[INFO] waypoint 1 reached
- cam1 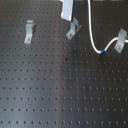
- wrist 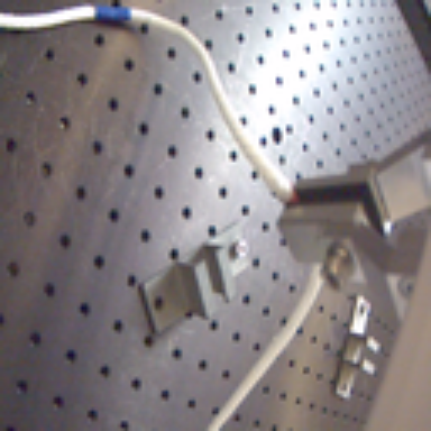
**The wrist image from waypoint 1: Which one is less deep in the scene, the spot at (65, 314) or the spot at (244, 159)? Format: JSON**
{"result": "spot at (65, 314)"}

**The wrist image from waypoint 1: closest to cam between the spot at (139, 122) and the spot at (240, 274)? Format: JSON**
{"result": "spot at (139, 122)"}

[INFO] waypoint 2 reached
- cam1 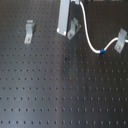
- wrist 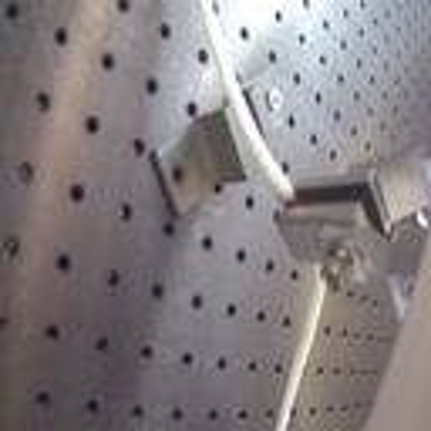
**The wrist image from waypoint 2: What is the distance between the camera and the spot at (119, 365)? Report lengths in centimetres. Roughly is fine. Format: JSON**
{"result_cm": 17}

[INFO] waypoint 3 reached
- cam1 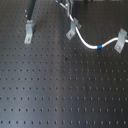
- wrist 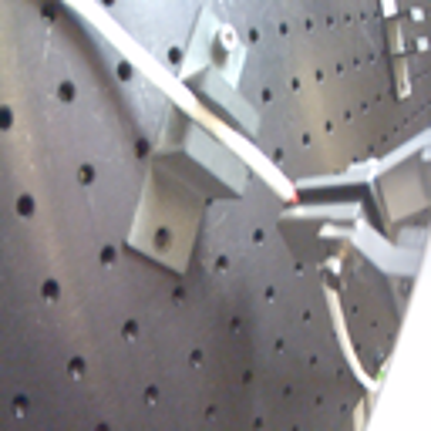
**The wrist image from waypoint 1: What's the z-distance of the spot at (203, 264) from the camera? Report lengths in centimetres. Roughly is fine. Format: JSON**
{"result_cm": 23}

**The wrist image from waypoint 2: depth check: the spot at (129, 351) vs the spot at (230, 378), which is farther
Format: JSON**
{"result": "spot at (230, 378)"}

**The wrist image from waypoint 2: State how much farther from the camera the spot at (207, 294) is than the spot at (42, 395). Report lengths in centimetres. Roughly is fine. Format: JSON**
{"result_cm": 4}

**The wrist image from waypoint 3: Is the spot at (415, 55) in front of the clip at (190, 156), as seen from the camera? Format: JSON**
{"result": false}

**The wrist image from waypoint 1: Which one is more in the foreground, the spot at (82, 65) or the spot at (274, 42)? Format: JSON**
{"result": "spot at (82, 65)"}

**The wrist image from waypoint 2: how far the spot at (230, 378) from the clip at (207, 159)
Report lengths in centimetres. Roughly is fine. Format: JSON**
{"result_cm": 10}

